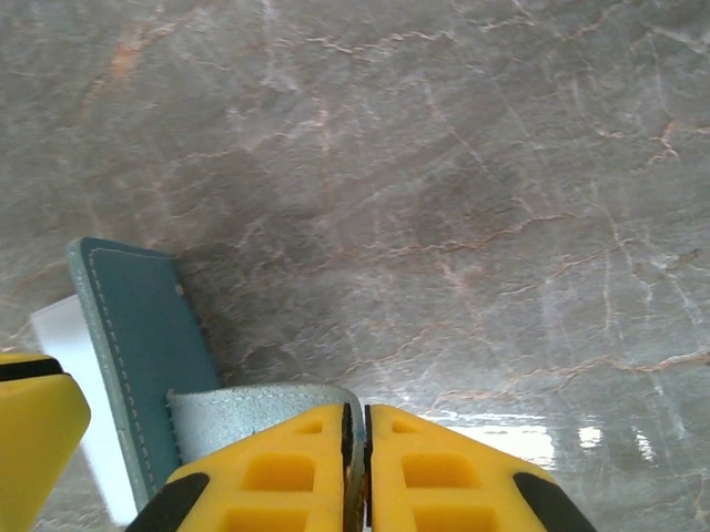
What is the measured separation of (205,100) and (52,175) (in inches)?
3.17

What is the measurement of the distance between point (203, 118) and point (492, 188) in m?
0.11

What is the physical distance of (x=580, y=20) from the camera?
0.13 meters

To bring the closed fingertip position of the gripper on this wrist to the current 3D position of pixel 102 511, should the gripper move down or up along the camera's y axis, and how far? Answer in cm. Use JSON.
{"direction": "down", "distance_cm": 8.4}

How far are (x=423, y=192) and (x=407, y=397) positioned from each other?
7.5 cm

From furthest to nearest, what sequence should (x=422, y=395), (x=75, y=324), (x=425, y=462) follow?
(x=75, y=324) → (x=422, y=395) → (x=425, y=462)

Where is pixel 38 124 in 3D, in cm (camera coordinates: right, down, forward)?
(-13.6, -5.8, 18.2)

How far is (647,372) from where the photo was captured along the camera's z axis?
139mm

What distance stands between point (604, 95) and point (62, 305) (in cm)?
22.3

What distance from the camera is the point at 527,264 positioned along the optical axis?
143mm

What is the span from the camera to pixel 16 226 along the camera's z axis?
7.60 inches

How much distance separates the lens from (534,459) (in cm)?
15.2

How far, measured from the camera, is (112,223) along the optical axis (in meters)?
0.18

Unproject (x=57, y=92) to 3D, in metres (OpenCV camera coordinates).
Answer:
(-0.125, -0.070, 0.177)

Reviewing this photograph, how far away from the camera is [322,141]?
0.504ft

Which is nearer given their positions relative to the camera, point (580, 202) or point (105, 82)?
point (580, 202)

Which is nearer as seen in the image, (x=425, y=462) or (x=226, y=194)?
(x=425, y=462)

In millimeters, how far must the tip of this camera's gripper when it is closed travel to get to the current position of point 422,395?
70

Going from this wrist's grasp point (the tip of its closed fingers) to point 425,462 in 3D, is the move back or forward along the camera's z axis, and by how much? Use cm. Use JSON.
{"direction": "back", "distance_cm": 2.4}

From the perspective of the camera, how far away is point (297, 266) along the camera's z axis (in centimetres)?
16.3

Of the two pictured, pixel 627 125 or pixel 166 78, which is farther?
pixel 166 78

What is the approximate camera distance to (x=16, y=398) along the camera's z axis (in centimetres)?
9.7

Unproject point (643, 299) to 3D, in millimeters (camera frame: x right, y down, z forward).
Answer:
(90, 12, 136)

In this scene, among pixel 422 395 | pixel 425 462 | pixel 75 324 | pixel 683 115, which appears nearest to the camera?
pixel 425 462

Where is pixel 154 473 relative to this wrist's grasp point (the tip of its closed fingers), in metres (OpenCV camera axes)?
(-0.054, 0.020, 0.019)
